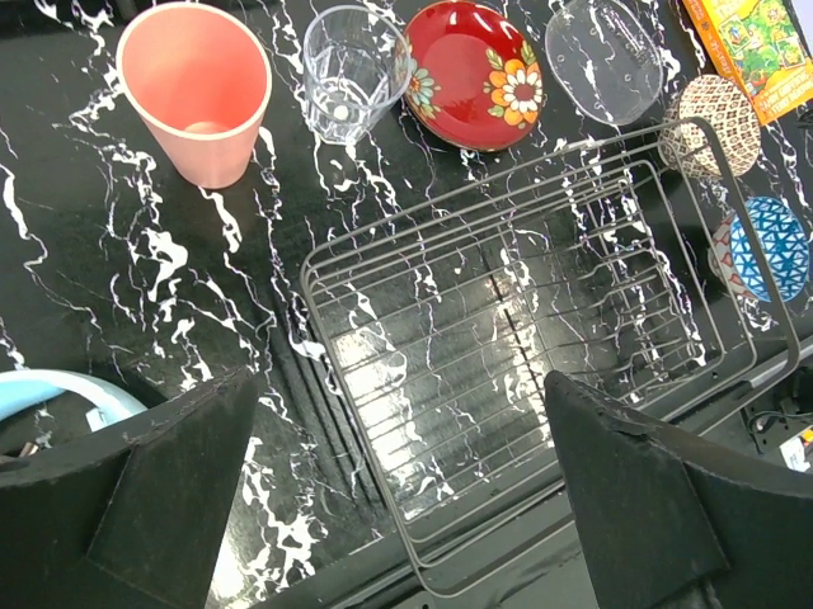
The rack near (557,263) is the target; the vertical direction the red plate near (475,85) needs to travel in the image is down.
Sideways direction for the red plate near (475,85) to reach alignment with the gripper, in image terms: left.
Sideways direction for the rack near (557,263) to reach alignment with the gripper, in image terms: left.
